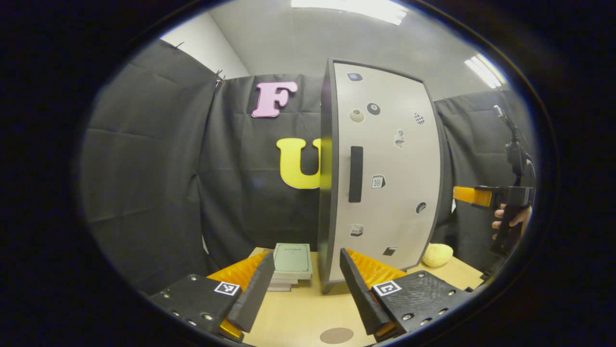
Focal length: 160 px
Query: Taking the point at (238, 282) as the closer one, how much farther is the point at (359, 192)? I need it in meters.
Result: 0.283 m, approximately.
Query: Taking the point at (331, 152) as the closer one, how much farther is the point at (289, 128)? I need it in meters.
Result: 0.507 m, approximately.
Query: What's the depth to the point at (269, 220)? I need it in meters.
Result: About 0.859 m from the camera.
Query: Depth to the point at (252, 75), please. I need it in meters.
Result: The depth is 0.897 m.
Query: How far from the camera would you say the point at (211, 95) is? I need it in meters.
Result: That's 0.803 m.
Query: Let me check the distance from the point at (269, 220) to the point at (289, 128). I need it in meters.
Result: About 0.639 m.
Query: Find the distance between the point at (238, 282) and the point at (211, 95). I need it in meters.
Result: Around 1.227 m.
